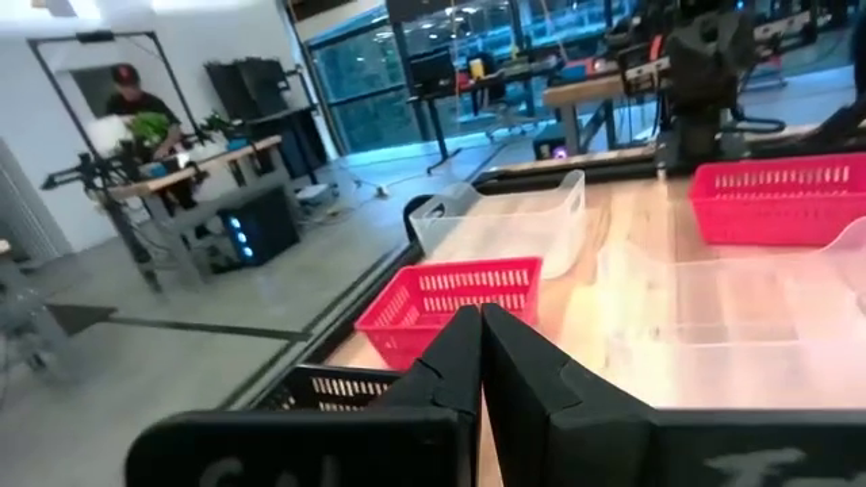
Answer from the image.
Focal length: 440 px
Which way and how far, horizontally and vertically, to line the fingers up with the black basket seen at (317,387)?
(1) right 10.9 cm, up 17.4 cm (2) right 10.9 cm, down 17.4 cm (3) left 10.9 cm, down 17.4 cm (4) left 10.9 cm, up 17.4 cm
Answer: 3
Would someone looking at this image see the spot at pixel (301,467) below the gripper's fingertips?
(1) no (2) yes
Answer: 2
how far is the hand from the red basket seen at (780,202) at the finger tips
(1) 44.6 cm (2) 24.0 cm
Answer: 1
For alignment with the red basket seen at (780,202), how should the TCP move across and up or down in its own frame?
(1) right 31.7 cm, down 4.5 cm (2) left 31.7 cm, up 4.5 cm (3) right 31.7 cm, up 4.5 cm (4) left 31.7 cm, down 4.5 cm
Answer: 1
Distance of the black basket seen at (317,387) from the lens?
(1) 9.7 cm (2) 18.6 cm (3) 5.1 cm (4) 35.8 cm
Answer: 4
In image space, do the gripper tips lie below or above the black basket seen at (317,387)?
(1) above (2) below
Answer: 1
